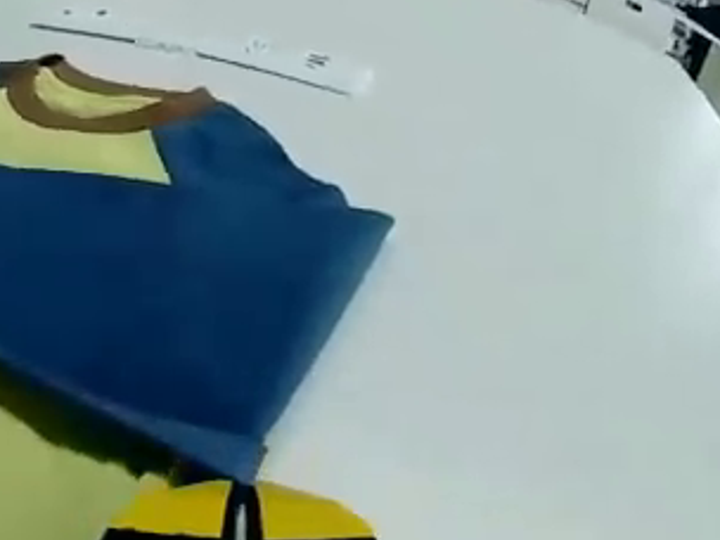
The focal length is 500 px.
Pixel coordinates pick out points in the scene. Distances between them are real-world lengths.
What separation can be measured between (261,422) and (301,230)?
88 mm

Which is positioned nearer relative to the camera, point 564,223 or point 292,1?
point 564,223

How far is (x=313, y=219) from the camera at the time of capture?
0.695ft

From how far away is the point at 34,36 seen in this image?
309 millimetres

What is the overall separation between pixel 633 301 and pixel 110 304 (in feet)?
0.801

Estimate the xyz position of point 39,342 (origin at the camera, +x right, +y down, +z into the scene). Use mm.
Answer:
(-105, 26, 140)

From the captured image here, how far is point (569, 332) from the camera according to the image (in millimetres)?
209

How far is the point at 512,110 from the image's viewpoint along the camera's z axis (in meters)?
0.352

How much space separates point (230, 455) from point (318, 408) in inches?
1.43

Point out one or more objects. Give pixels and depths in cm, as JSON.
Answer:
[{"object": "thin pale strip", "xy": [204, 50], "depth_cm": 32.1}, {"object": "brown collar", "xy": [103, 98], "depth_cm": 25.0}, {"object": "blue sleeve", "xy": [81, 264], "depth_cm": 16.7}]

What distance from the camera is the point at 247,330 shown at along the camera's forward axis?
0.165m

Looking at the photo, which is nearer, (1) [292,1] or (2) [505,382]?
(2) [505,382]

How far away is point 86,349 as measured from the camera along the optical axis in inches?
5.67

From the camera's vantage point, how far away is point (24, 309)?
14.6cm

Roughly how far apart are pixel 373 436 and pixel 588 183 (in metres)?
0.235

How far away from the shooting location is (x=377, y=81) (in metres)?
0.334

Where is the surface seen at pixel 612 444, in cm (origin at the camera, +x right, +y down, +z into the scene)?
(10.4, 6.8, 17.4)

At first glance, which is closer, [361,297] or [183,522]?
[183,522]
